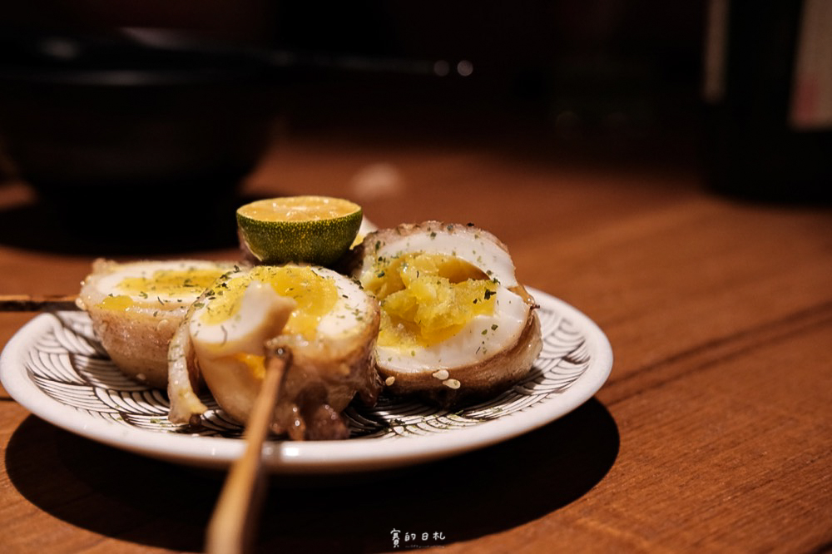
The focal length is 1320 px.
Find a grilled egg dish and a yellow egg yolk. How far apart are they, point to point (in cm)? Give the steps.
Grilled egg dish: pixel (274, 328), depth: about 31.7 cm
Yellow egg yolk: pixel (284, 285), depth: about 33.9 cm
Offset in the image plane: about 1.0 cm
Depth offset = 33.9 - 31.7 = 2.2 cm
Straight-line distance = sqrt(offset in the image plane^2 + depth offset^2) = sqrt(1.0^2 + 2.2^2) = 2.4 cm
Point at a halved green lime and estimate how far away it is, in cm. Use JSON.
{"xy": [299, 228], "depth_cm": 35.2}
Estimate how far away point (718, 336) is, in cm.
45.1
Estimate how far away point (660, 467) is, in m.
0.341
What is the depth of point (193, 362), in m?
0.332
